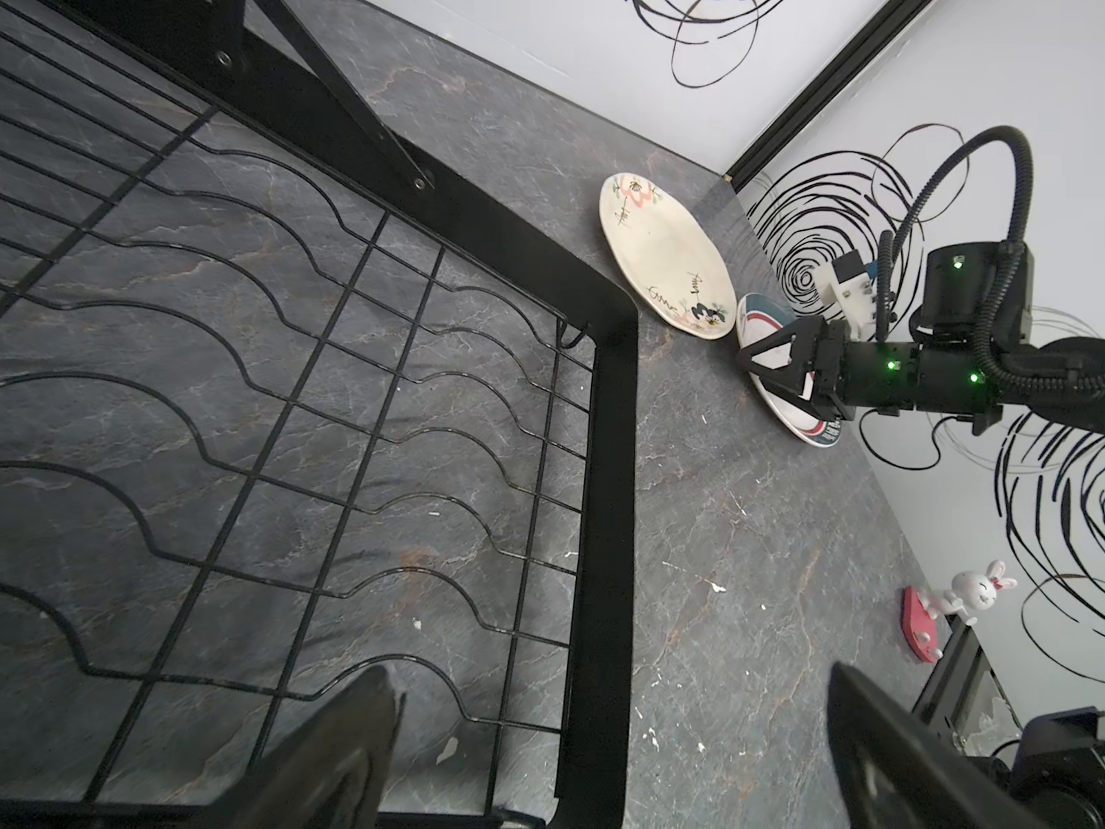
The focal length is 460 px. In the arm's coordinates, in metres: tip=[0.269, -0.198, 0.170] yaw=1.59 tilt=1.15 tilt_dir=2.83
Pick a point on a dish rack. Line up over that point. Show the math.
Dish rack: pixel (298, 375)
Going straight down, the gripper lands at: (387, 721)
Error right in the picture ≈ -0.078 m
Error up in the picture ≈ 0.138 m
Picture right, in the arm's axes = (cos(yaw), sin(yaw)) = (cos(1.59), sin(1.59)) = (-0.019, 1.000)
Picture up, in the arm's axes = (-sin(yaw), cos(yaw)) = (-1.000, -0.019)
Move = error right × picture right + error up × picture up = -0.078 × (-0.019, 1.000) + 0.138 × (-1.000, -0.019) = (-0.137, -0.081) m
New position = tip + move = (0.269, -0.198) + (-0.137, -0.081) = (0.132, -0.279) m
Length of the move = √((-0.137)² + (-0.081)²) = 0.159 m
Lined up before moving (within 0.02 m)? 0.159 ≥ 0.02, so no
